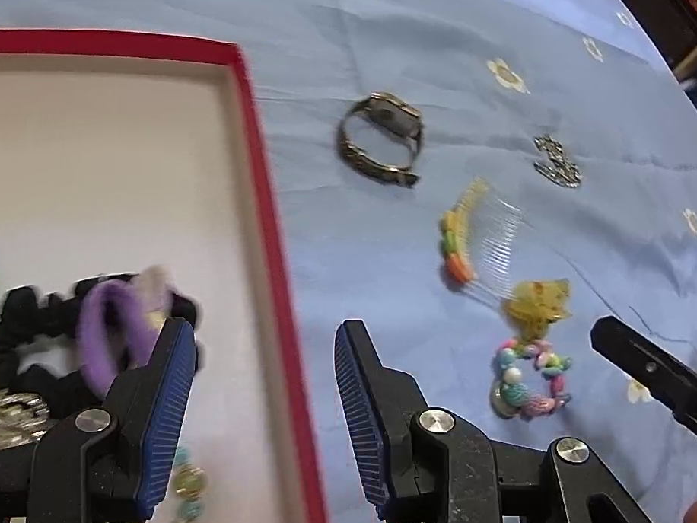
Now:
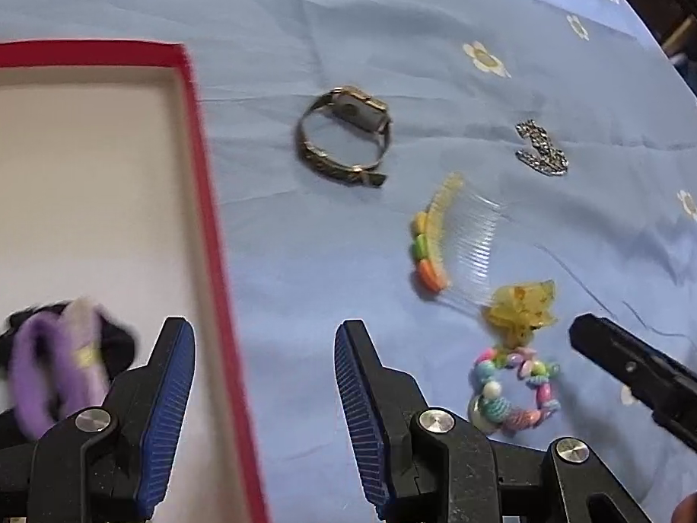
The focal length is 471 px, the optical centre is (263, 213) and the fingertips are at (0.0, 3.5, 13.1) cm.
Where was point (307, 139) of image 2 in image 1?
[348, 139]
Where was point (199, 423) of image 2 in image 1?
[252, 395]
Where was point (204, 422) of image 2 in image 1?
[256, 393]
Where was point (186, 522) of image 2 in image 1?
[239, 486]
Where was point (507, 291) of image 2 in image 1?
[526, 285]
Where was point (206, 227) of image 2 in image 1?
[260, 214]
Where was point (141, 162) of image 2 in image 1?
[197, 149]
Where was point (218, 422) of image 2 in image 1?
[269, 394]
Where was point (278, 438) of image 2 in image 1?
[324, 410]
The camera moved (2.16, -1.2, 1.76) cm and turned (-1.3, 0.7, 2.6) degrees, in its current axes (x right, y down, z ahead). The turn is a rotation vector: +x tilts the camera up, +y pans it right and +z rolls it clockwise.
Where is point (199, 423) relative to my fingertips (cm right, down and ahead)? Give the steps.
Match in image 1: (252, 395)
Lens distortion: too large to triangulate
Estimated depth ≈ 17.2 cm
Right of the camera ≈ -2.5 cm
Down from the camera ≈ 8.3 cm
Offset = (right, down, depth) − fingertips = (-2.5, 8.3, 17.2) − (0.0, 3.5, 13.1) = (-2.5, 4.8, 4.1) cm
Between the fingers? no
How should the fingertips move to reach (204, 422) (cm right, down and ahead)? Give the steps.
Match in image 1: (256, 393)
Lens distortion: too large to triangulate
Estimated depth ≈ 17.3 cm
Right of the camera ≈ -2.4 cm
Down from the camera ≈ 8.3 cm
Offset = (right, down, depth) − fingertips = (-2.4, 8.3, 17.3) − (0.0, 3.5, 13.1) = (-2.4, 4.8, 4.2) cm
Between the fingers? no
